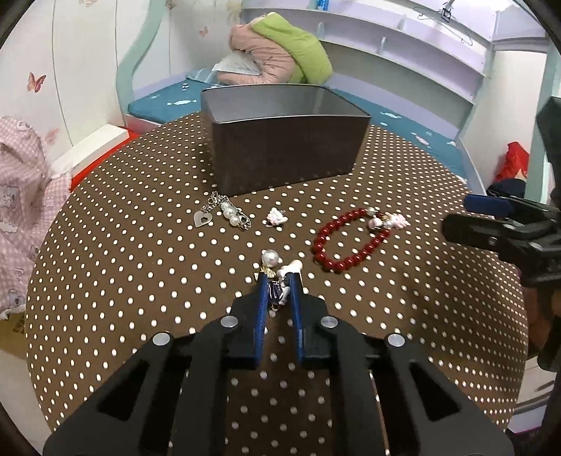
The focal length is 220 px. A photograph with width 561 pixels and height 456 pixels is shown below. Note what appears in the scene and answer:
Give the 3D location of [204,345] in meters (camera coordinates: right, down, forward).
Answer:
(-0.026, 0.041, 0.066)

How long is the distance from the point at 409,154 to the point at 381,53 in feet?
4.470

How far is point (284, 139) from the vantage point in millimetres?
157

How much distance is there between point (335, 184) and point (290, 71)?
1.173m

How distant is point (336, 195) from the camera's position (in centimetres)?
19.7

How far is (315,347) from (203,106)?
0.193 metres

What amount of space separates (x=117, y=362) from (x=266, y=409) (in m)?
0.092

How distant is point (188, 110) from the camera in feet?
2.985

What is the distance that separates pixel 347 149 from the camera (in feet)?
0.634

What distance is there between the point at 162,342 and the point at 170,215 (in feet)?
0.393

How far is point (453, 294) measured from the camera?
5.55 inches

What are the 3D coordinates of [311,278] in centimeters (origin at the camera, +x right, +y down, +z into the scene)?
(2.0, 3.3, 14.3)

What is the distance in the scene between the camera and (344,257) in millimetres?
156

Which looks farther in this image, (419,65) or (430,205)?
(419,65)

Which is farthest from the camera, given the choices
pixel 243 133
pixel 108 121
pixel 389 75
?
pixel 389 75

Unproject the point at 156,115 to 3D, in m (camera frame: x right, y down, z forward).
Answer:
(-0.628, -0.565, 0.880)

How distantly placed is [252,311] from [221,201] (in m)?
0.108

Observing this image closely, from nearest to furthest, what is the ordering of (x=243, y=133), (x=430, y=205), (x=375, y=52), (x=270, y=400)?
(x=270, y=400), (x=243, y=133), (x=430, y=205), (x=375, y=52)

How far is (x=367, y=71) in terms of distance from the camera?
119.8cm

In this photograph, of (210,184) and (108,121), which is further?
(108,121)

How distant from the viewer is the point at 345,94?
4.445 feet

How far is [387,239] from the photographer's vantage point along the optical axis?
0.562 ft

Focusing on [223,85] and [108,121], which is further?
[223,85]
